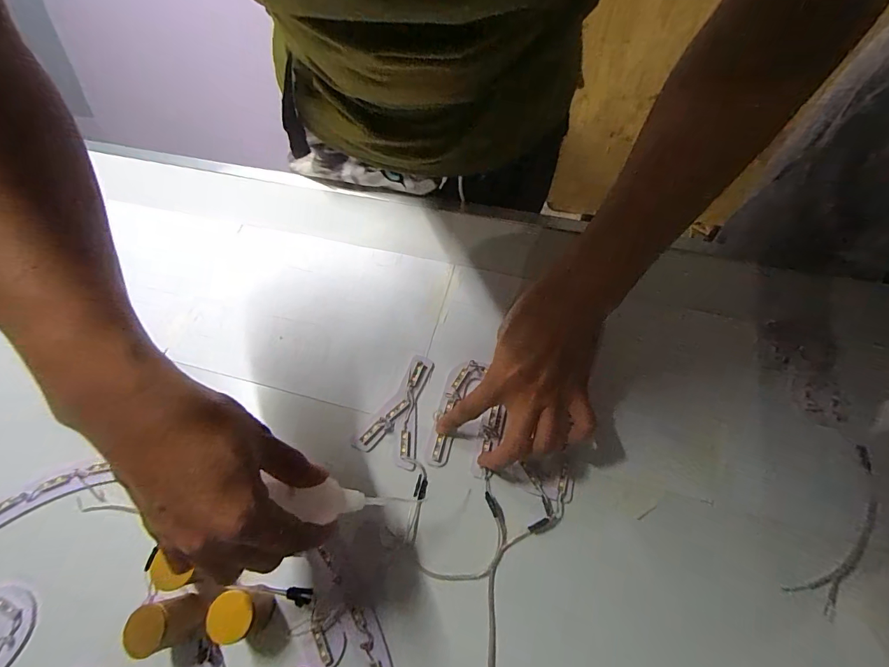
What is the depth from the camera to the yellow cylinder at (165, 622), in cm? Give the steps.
Edge pixels: (122, 640), (207, 607)
Physical size across the view ≈ 7.0 cm
Size in the image = √((207 − 122)² + (640 − 607)²) = 91 px
Focal length ≈ 420 px
Depth = focal length × physical size / size in the image = 420 × 7.0 / 91 = 32.3 cm
